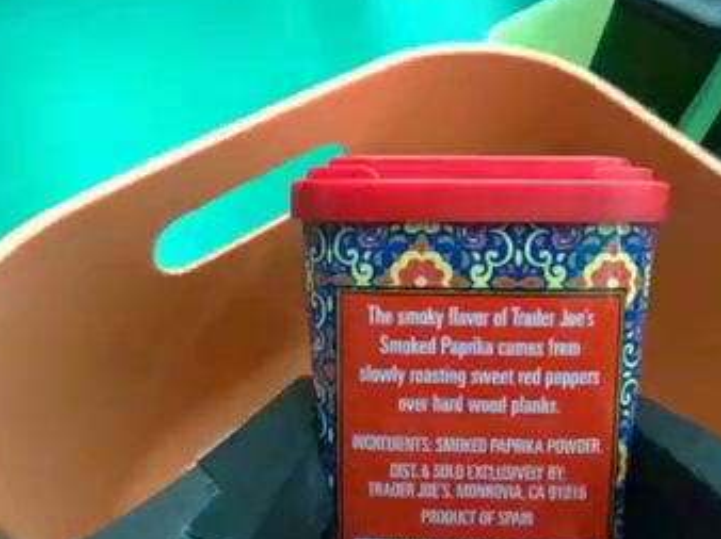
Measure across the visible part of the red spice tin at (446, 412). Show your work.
Actual span ≈ 3.6 cm
Opposite edges: (321, 412), (634, 412)
Span in the image = 634 − 321 = 313 px
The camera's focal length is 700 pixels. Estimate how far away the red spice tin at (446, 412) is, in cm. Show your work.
Depth = focal length × actual span / span in the image = 700 × 3.6 / 313 = 8.1 cm
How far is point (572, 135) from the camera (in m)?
0.16
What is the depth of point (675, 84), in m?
0.18
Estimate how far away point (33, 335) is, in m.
0.12
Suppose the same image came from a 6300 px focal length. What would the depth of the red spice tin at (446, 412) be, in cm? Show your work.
Depth = focal length × actual span / span in the image = 6300 × 3.6 / 313 = 72.5 cm
